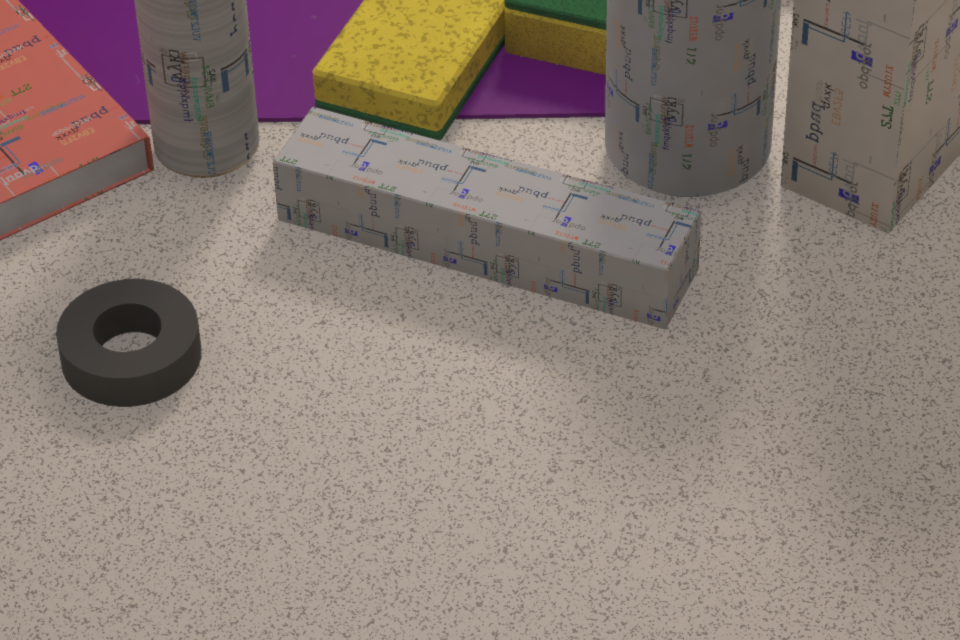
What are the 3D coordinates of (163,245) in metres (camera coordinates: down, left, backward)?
(-0.036, 0.154, -1.390)

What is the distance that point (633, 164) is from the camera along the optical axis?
54.92 inches

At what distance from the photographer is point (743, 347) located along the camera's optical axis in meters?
1.332

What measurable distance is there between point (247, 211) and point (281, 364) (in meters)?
0.109

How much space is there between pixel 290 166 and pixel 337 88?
0.082 meters

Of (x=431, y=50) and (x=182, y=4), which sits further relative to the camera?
(x=431, y=50)

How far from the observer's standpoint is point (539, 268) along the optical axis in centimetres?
134.7

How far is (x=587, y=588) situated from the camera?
122.9 centimetres

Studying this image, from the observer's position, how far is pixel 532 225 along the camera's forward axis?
1.336m

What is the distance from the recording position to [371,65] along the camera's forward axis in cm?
143.9

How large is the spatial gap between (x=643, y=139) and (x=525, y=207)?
75 millimetres

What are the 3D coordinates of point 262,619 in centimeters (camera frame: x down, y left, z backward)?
(12.8, 9.3, -122.0)

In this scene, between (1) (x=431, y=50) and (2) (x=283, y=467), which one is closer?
(2) (x=283, y=467)

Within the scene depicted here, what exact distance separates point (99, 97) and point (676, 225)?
0.308 metres

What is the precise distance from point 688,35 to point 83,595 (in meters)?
0.379

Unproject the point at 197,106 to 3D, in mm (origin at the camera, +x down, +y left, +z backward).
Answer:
(-103, 137, -1382)

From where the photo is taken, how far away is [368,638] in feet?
3.976

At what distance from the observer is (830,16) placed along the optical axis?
1321 mm

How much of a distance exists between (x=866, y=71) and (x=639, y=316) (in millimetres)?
156

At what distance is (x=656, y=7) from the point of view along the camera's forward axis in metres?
1.319
